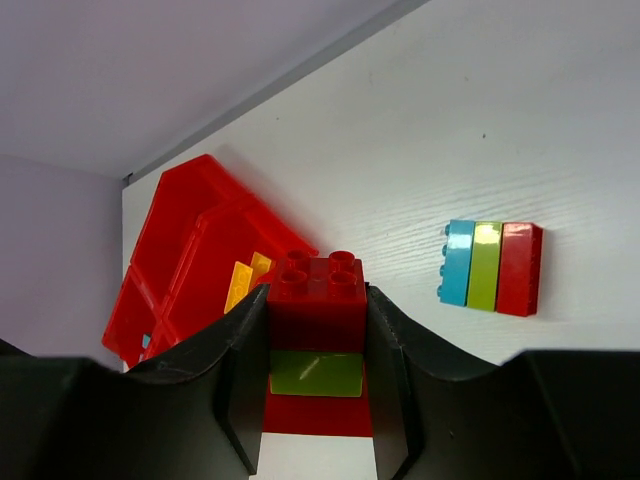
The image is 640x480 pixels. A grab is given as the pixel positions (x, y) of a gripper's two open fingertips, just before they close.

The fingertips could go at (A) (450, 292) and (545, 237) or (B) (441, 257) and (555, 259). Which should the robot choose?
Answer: B

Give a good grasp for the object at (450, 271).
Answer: [[438, 261], [557, 273]]

